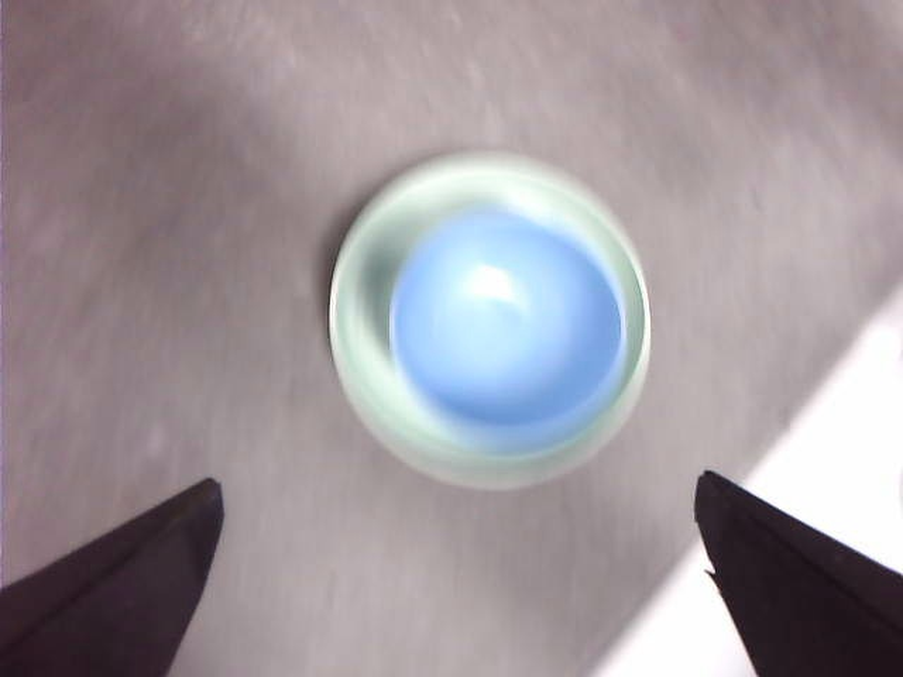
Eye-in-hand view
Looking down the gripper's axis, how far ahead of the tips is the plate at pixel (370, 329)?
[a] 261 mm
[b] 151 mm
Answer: a
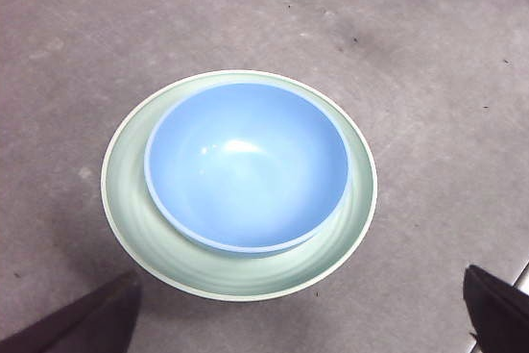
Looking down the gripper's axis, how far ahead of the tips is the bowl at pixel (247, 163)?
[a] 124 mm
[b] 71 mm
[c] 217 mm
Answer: c
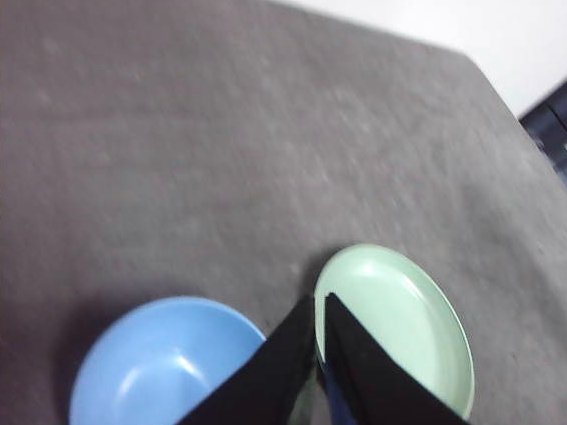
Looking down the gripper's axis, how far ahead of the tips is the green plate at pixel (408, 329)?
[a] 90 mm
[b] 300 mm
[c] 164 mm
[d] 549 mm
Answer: b
